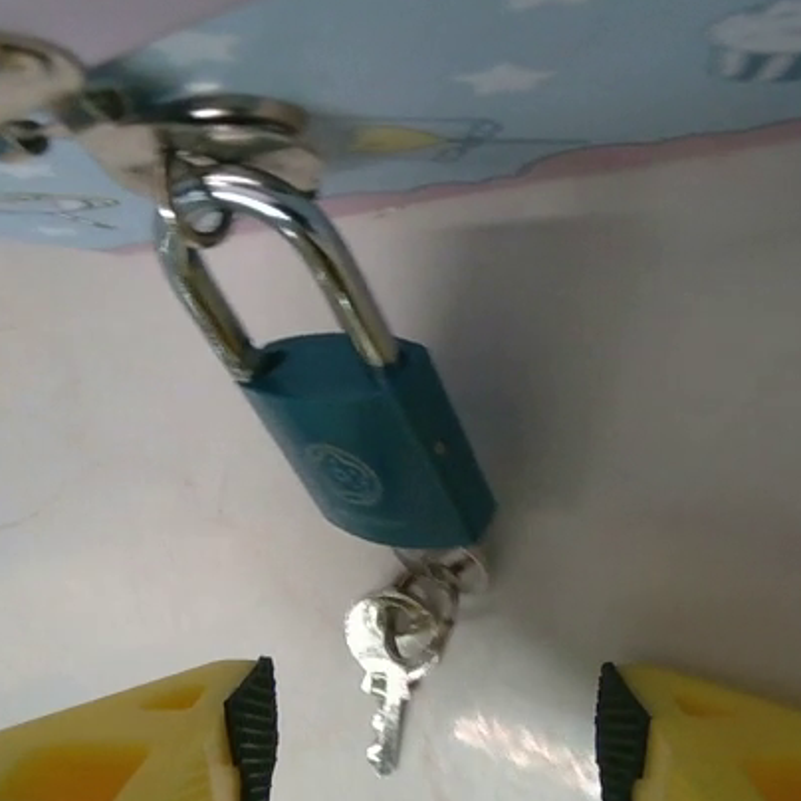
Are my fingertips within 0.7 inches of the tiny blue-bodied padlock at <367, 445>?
No
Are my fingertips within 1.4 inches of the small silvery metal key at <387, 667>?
Yes
